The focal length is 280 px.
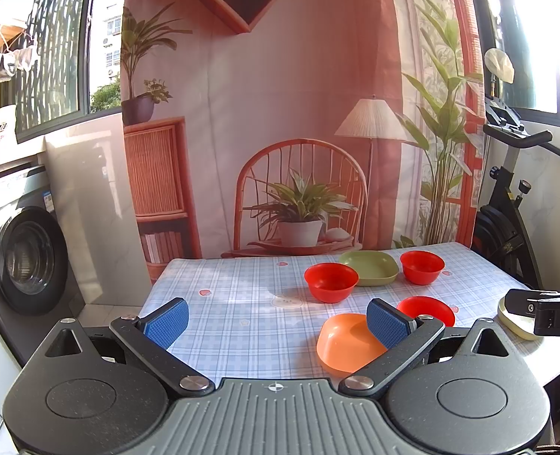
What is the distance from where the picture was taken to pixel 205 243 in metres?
0.849

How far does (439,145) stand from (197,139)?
76.4cm

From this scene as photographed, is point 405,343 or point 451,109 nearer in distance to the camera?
point 405,343

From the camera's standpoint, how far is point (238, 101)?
2.323 feet

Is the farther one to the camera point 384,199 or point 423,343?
point 384,199

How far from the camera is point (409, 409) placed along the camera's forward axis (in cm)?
4.6

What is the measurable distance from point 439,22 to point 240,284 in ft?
3.420

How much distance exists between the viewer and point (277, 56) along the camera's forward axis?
26.35 inches

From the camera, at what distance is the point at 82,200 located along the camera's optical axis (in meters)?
1.109

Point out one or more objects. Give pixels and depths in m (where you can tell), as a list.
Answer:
- washing machine (27, 257)
- orange plate (347, 342): 0.448 m

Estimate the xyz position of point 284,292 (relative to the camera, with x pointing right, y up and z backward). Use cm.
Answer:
(1.1, -14.5, -61.1)

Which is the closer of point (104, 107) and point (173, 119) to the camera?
point (173, 119)

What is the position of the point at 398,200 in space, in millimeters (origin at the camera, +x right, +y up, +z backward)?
(389, 90, -860)

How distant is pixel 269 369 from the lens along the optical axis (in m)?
0.404

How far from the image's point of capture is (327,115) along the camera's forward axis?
73.9 cm

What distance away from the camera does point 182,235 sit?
0.830m

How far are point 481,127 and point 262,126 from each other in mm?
785

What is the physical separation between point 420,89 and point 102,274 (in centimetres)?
163.9
